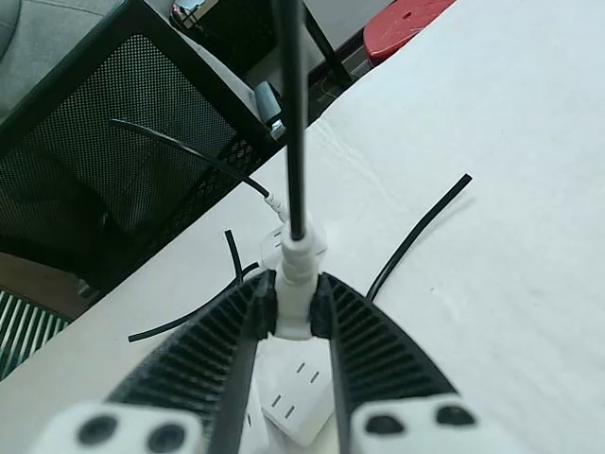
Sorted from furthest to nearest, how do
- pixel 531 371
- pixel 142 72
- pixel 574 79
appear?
pixel 142 72
pixel 574 79
pixel 531 371

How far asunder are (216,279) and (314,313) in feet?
0.897

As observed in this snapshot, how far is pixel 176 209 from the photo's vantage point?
2.548ft

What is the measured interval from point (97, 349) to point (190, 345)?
0.388 metres

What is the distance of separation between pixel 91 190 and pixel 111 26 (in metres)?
0.281

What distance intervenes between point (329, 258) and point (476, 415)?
0.801ft

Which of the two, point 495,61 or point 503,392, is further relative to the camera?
point 495,61

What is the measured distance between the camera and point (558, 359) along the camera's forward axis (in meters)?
0.197

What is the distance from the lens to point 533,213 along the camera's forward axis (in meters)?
0.249

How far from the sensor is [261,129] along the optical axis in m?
0.780

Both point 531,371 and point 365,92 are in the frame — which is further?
point 365,92

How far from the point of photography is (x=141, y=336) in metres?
0.389

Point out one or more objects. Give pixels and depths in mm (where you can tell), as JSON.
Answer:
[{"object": "white two-prong plug", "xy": [298, 248], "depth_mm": 118}, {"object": "black mesh chair", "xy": [114, 142]}, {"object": "socket", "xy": [291, 402], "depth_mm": 236}]

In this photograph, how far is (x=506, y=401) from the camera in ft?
0.652

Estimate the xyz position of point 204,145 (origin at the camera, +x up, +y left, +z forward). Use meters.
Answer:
(0.142, 0.184, 0.738)

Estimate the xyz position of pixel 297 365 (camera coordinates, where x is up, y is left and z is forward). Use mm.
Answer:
(-82, 8, 253)

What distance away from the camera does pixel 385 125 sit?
38.0 cm

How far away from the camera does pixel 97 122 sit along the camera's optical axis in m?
0.584
